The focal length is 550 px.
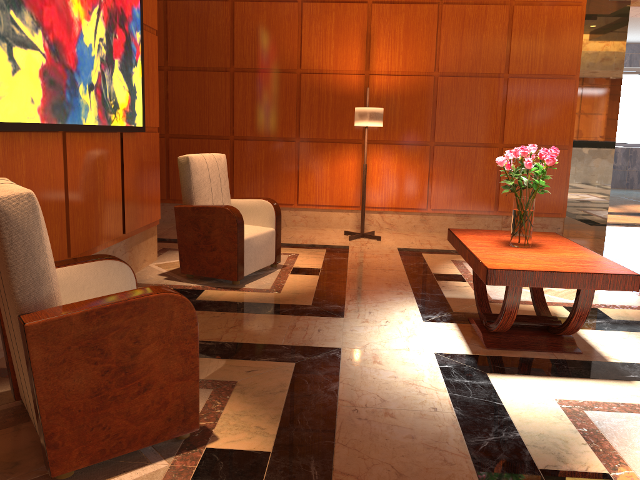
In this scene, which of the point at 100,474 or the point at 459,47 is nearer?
the point at 100,474

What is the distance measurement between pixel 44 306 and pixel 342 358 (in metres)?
1.56

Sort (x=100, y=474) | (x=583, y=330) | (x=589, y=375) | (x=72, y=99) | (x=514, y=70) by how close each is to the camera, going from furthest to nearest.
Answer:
(x=514, y=70), (x=583, y=330), (x=72, y=99), (x=589, y=375), (x=100, y=474)

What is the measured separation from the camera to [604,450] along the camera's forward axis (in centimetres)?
210

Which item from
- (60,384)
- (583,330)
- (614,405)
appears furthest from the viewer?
(583,330)

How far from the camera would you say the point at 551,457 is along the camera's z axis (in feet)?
6.70

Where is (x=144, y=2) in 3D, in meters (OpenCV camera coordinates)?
(-1.38, -1.69, 4.34)

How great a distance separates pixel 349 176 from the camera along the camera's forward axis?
667 centimetres

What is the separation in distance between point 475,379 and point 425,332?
2.10 feet

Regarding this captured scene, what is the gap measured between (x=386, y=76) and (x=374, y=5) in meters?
0.81

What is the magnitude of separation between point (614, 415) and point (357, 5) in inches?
206

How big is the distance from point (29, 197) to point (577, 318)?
8.54ft

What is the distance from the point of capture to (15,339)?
1919mm

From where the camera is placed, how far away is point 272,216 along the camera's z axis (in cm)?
466

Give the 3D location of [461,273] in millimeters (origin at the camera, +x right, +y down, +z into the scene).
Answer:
(1216, 478, 4758)

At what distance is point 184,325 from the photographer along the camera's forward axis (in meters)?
1.98

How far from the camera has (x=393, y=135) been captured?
6.56m

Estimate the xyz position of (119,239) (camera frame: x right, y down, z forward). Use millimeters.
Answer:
(-1480, 161, 4093)

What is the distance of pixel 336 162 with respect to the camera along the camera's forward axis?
21.8 ft

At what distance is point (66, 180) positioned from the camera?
329 centimetres

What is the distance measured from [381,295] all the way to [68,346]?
2.62 m

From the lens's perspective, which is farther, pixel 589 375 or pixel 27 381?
pixel 589 375

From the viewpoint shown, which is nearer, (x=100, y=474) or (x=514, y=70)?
(x=100, y=474)
